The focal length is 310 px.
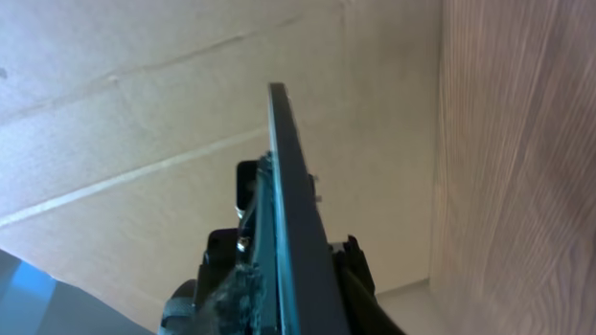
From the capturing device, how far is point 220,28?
0.363 meters

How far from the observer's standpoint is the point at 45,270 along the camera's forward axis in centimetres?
57.5

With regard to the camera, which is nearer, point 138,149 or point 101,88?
point 101,88

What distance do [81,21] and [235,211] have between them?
0.355m

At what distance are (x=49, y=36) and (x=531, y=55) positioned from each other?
19.31 inches

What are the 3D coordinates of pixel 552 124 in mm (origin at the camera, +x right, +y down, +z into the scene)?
(240, -40, 290)

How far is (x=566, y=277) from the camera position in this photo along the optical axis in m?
0.347

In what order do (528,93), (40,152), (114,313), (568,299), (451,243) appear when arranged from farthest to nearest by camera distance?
(114,313), (451,243), (40,152), (568,299), (528,93)

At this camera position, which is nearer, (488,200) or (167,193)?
(488,200)

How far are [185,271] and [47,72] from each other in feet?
1.481

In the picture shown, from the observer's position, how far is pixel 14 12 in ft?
1.035

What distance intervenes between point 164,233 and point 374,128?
0.417 meters

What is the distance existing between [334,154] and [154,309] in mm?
584

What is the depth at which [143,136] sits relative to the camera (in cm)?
43.4

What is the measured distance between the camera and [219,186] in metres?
0.522

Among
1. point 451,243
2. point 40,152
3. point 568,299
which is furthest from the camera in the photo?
point 451,243

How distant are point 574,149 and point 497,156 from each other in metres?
0.114

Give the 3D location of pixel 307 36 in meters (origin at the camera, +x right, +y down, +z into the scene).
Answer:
(0.011, -0.164, 0.388)

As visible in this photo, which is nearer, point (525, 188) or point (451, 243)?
point (525, 188)

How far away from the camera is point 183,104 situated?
0.417 m

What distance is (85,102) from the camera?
38.8cm

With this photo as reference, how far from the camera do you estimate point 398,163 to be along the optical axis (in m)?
0.566

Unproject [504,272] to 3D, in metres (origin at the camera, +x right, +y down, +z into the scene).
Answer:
(0.319, 0.162, 0.477)
